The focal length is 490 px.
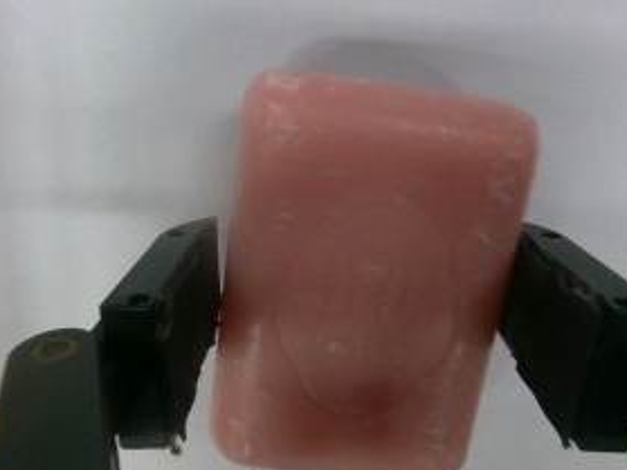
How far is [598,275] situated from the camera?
7.6cm

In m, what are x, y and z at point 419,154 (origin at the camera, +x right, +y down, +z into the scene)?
(0.016, -0.012, 0.074)

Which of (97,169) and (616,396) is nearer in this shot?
(616,396)

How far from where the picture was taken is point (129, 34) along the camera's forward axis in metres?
0.102

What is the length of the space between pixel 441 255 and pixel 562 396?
29 mm

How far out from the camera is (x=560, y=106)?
4.33 inches

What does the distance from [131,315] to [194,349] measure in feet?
0.057

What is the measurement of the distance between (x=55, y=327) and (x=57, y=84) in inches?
2.22

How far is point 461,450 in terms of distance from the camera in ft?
0.292

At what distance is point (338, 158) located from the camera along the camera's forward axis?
2.90 inches

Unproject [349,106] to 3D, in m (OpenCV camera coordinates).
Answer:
(0.005, -0.019, 0.074)

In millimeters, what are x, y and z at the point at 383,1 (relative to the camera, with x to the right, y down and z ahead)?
(15, -49, 103)

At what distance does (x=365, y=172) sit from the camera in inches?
2.92

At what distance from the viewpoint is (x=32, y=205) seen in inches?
4.28

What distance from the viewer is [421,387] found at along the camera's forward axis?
8.3 centimetres

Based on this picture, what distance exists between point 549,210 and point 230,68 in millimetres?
80

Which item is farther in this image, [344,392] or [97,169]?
[97,169]

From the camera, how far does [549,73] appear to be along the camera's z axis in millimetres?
108

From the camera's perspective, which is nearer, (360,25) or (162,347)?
(162,347)

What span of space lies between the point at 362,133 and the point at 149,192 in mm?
58

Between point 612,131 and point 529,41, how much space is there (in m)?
0.029
